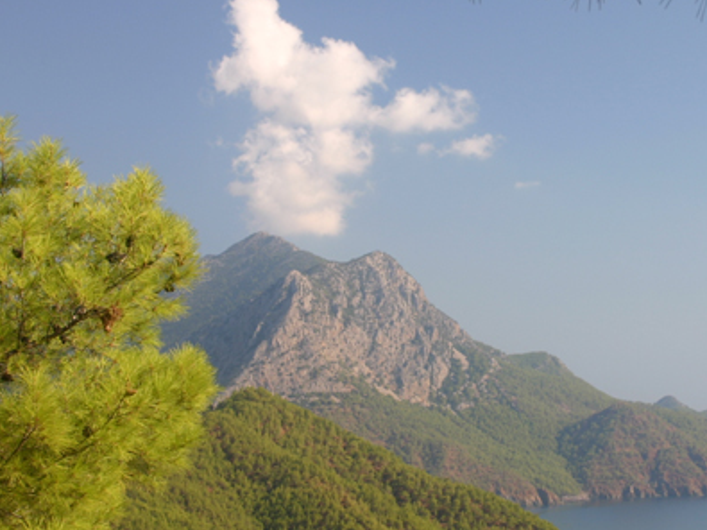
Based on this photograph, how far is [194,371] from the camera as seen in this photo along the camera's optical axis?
332cm

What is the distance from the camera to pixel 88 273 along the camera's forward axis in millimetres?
3532

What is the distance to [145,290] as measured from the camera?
3620mm

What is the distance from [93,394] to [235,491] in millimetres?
70088

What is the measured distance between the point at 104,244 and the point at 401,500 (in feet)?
242

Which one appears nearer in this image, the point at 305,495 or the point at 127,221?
the point at 127,221

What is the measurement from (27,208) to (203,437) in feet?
4.57

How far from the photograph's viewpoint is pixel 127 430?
3028mm

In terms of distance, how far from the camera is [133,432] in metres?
3.07

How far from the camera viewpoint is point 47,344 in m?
3.47

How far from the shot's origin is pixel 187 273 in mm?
3765

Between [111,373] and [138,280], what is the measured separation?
1.97ft

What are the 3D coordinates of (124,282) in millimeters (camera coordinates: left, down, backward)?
(1105, 97, -3606)

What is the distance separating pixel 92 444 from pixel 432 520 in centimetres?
7297

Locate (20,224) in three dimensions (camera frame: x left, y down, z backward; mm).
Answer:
(1531, -176, -3537)

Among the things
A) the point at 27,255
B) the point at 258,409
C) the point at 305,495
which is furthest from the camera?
the point at 258,409

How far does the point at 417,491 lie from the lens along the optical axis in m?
73.7

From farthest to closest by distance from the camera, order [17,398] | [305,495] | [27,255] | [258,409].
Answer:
[258,409], [305,495], [27,255], [17,398]

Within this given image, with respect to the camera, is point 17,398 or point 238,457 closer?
point 17,398

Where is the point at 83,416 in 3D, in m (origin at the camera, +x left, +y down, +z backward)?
(1.08, 0.64, -2.98)

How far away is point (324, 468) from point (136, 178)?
7399 centimetres

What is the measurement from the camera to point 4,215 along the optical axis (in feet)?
12.6

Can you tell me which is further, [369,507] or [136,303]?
[369,507]
